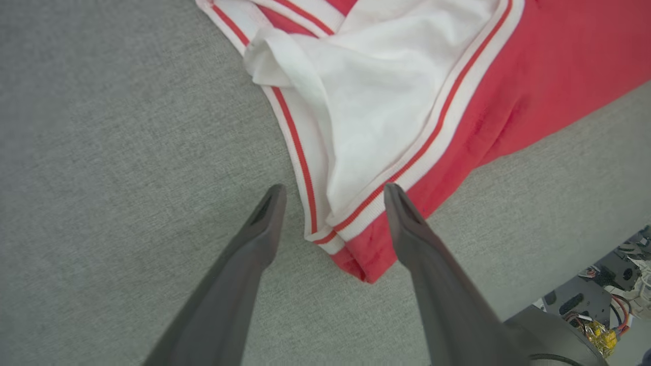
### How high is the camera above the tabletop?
The camera is at 142 mm.

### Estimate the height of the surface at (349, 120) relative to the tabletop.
Its height is 16 mm.

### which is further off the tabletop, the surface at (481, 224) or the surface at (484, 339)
The surface at (484, 339) is higher.

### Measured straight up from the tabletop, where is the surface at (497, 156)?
Its height is 0 mm.

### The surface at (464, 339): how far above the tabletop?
It's 99 mm up.

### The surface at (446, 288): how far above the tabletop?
Its height is 89 mm.

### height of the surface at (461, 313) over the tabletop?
It's 95 mm up.

